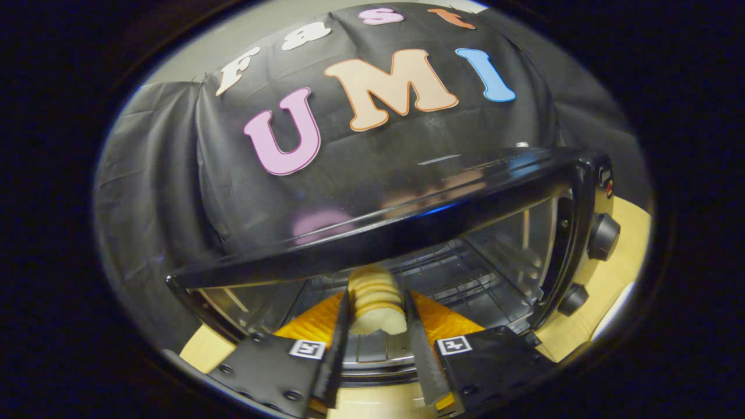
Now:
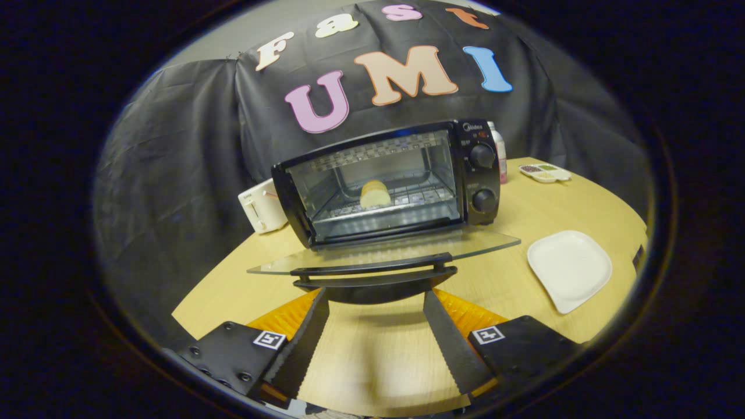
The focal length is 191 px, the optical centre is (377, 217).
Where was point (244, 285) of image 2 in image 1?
out of view
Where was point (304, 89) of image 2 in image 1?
[265, 117]
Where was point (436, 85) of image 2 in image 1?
[431, 98]
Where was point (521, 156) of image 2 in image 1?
hidden
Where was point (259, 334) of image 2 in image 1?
on the gripper
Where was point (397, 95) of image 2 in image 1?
[383, 115]
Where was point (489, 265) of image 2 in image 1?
out of view
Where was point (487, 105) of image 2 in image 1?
[493, 119]
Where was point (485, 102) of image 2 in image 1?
[490, 116]
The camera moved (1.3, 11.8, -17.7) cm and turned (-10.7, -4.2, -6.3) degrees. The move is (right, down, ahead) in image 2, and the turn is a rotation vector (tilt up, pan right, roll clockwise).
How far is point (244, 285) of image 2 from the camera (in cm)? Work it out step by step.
Same point in image 1: out of view, so can't triangulate
Depth by eye ≈ 29.8 cm
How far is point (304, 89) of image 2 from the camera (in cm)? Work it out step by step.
Same point in image 1: (265, 117)
Lens distortion: too large to triangulate
Depth by eye ≈ 60.5 cm
